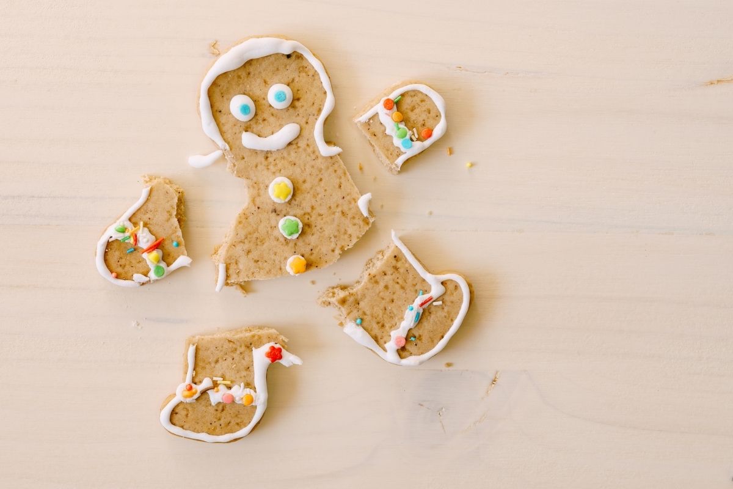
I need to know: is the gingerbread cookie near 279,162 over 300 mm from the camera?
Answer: No
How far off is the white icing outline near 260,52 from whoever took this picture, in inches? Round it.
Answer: Looks like 9 in.
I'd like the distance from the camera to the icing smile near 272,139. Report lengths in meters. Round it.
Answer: Close to 0.23 m.
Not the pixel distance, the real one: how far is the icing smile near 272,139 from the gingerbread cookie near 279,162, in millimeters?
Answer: About 8 mm, straight-line.
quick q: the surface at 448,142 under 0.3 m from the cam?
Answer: Yes
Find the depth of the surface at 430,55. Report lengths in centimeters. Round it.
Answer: It's roughly 24 cm from the lens.
